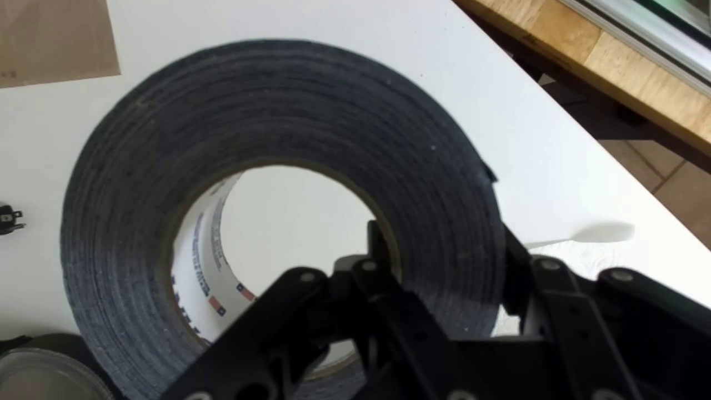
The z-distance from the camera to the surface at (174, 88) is 5 inches.
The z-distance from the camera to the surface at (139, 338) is 6 inches.
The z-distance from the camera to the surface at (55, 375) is 15 inches.
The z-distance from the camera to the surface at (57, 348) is 15 inches.
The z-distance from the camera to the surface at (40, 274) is 16 inches.
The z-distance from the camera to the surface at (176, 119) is 5 inches.
